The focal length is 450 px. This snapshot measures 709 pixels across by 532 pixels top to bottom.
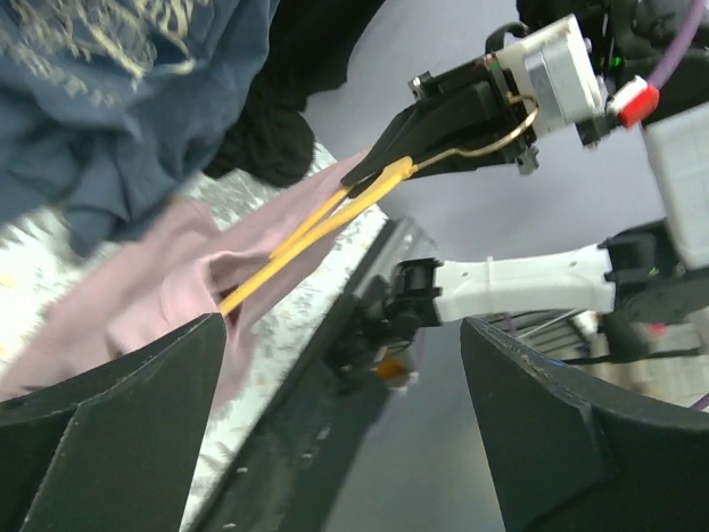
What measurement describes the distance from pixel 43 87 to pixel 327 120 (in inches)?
18.37

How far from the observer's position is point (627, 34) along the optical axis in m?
0.292

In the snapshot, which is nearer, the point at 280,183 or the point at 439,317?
the point at 439,317

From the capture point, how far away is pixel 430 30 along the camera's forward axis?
0.651m

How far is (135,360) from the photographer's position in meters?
0.098

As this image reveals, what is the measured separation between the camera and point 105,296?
43.6 centimetres

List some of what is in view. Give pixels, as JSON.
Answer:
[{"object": "hanger", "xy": [320, 229]}, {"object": "pink fabric", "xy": [138, 289]}]

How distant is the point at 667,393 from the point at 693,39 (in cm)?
277.0

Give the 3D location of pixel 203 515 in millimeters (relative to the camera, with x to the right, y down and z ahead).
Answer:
(-143, 235, 412)

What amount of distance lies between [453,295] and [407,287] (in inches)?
2.31

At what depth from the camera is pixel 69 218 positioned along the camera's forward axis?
0.395 m

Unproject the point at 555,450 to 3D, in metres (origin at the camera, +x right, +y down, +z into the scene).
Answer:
(0.038, 0.035, 0.083)

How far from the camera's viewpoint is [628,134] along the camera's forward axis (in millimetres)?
662

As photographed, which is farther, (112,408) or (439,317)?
(439,317)

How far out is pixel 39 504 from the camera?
0.063 metres

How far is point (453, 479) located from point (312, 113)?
25.06 inches

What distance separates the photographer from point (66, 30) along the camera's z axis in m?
0.414

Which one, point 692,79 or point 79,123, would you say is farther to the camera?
point 79,123
